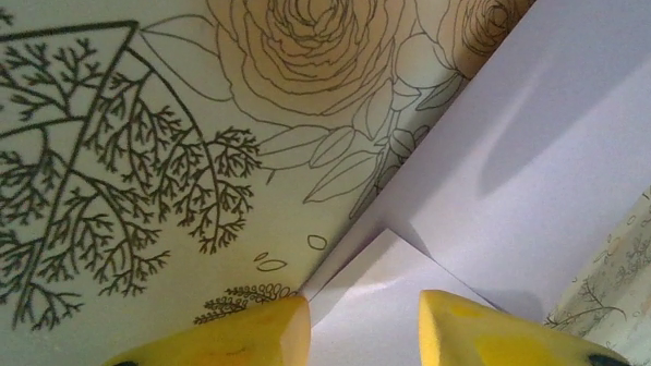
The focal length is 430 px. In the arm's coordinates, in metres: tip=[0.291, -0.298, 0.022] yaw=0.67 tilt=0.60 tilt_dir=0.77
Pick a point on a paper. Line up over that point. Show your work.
Paper: pixel (364, 364)
Going straight down, the gripper lands at: (348, 299)
Error right in the image ≈ 0.004 m
Error up in the image ≈ -0.024 m
Image right, in the arm's axes = (cos(yaw), sin(yaw)) = (cos(0.67), sin(0.67)) = (0.784, 0.621)
Image up, in the arm's axes = (-sin(yaw), cos(yaw)) = (-0.621, 0.784)
Move = error right × image right + error up × image up = 0.004 × (0.784, 0.621) + (-0.024) × (-0.621, 0.784) = (0.018, -0.016) m
Target = tip + move = (0.291, -0.298) + (0.018, -0.016) = (0.309, -0.314) m
Distance to move = √(0.018² + (-0.016)²) = 0.024 m
Already lined up (within 0.02 m)? 0.024 ≥ 0.02, so no
